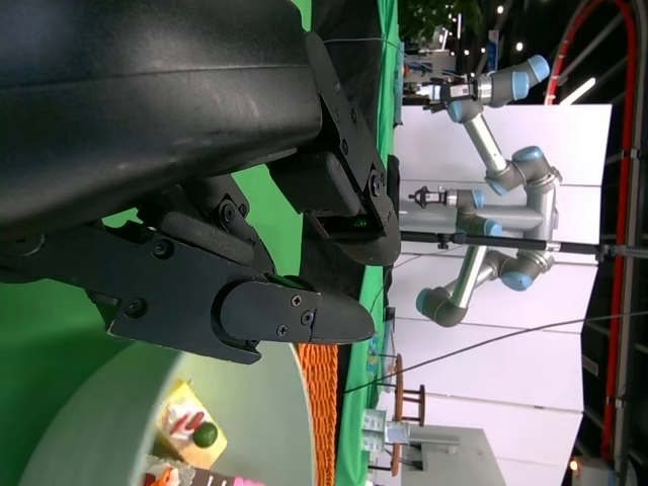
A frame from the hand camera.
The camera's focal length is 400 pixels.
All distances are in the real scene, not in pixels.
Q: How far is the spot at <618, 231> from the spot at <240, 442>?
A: 16.6 ft
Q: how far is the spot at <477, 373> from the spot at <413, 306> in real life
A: 1.6 ft
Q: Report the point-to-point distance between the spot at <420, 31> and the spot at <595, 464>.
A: 16.5 ft
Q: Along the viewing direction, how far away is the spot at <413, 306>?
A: 7.4 ft
